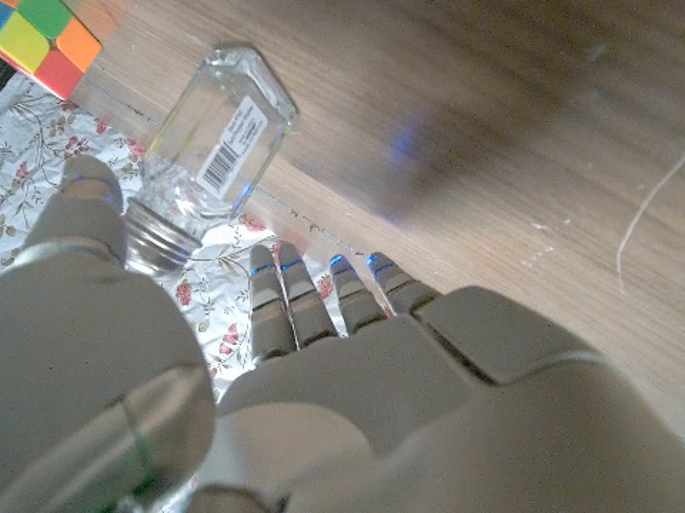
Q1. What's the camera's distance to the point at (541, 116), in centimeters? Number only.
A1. 9.3

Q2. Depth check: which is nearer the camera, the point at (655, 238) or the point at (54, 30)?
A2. point at (655, 238)

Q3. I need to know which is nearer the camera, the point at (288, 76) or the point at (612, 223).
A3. point at (612, 223)

